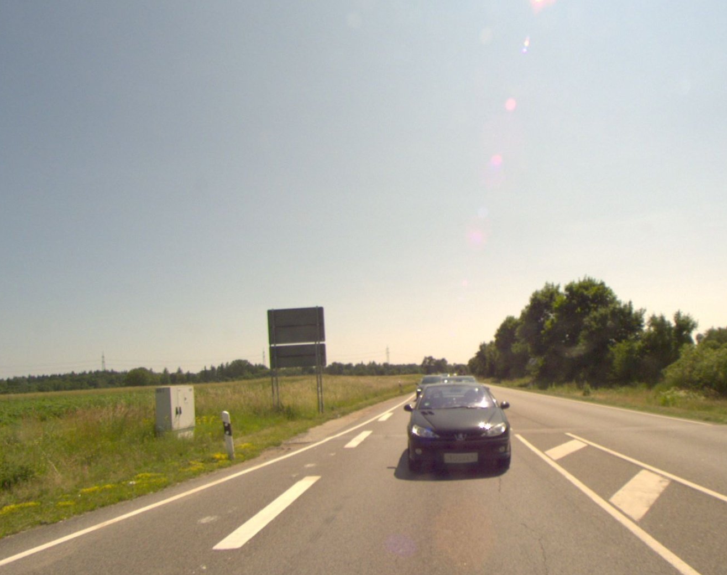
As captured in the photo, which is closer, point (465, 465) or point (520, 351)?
point (465, 465)

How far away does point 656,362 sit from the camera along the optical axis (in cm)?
2767

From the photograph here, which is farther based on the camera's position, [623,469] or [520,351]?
[520,351]

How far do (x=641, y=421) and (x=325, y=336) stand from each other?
1219 cm

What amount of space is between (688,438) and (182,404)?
12.3 meters

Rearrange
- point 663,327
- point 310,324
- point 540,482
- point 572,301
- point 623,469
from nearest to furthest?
1. point 540,482
2. point 623,469
3. point 310,324
4. point 663,327
5. point 572,301

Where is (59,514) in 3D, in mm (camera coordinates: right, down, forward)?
(-3894, 2968, 6841)

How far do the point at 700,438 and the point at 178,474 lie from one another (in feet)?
36.0

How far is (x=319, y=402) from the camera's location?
24.2 metres

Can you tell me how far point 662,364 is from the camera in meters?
27.1

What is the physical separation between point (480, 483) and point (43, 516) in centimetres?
579

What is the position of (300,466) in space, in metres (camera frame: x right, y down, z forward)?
(-1.15, 3.35, 9.31)

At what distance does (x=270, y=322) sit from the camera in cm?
2124

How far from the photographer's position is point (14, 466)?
31.5ft

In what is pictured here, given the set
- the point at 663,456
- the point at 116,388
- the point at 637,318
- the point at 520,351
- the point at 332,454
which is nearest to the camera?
the point at 663,456

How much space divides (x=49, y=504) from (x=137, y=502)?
63.1 inches

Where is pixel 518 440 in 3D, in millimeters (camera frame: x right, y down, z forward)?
(3652, 3548, 11055)

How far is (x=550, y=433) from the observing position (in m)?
11.9

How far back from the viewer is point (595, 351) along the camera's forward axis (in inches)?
1448

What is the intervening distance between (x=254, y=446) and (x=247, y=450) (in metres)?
1.03

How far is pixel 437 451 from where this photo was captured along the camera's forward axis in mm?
7120

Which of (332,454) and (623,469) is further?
(332,454)

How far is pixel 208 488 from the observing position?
7903 mm
